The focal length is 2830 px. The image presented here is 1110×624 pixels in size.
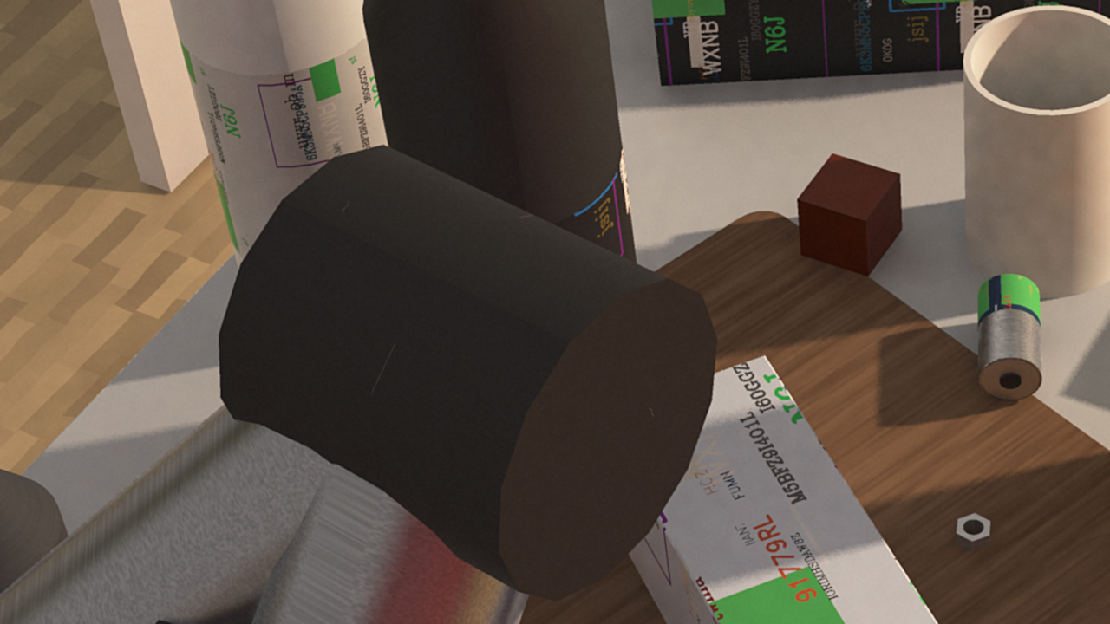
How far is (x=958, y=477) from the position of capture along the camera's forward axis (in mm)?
1148

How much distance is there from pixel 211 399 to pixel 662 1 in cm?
28.2

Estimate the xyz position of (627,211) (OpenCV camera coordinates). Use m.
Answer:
(0.028, -0.039, 1.092)

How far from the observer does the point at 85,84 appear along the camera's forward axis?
245.0cm

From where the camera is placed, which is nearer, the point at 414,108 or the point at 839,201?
the point at 414,108

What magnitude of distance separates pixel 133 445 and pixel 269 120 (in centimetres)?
16.2

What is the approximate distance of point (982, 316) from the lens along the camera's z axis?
3.882 ft

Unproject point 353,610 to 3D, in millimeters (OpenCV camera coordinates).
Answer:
(-57, 85, 807)

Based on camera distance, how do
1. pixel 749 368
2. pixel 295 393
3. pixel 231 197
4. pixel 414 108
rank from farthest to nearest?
pixel 231 197
pixel 749 368
pixel 414 108
pixel 295 393

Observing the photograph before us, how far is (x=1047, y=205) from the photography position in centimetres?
118.0

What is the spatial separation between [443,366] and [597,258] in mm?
56

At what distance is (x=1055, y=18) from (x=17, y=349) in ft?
3.974

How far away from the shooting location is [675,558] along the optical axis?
105.0 centimetres

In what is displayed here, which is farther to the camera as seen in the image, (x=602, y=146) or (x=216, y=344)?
(x=216, y=344)

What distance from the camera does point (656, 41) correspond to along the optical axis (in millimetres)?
1328

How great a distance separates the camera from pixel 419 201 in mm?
810

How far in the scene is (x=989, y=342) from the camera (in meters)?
1.168
